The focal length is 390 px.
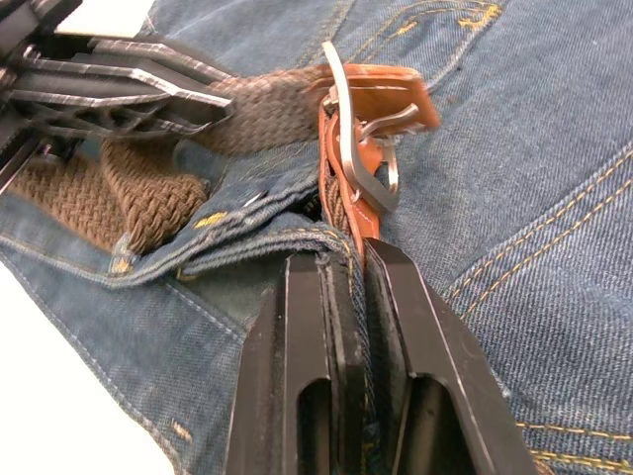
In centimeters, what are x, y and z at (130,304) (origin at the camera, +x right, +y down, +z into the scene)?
(-7.2, 2.8, 14.9)

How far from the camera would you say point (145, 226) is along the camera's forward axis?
13.8 cm

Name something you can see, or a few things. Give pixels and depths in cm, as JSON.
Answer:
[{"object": "belt", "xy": [158, 193], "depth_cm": 14.3}, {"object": "buckle", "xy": [346, 131], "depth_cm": 10.0}]

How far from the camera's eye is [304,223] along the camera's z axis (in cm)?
9.6

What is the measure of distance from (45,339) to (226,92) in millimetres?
138

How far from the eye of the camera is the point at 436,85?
0.519ft

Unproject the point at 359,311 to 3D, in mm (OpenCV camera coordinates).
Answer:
(9, 16, 80)

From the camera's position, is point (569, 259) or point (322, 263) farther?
point (569, 259)

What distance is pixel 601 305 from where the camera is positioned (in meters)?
0.099

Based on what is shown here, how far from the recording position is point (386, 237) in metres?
0.127

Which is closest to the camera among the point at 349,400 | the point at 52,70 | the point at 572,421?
the point at 349,400

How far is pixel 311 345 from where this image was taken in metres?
0.061

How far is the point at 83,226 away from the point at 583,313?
179 mm

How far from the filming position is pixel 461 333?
6.5cm

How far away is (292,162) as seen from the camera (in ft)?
0.480

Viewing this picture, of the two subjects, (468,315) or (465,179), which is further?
(465,179)

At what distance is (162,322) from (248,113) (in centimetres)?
8.0

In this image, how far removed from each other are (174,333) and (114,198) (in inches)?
2.56
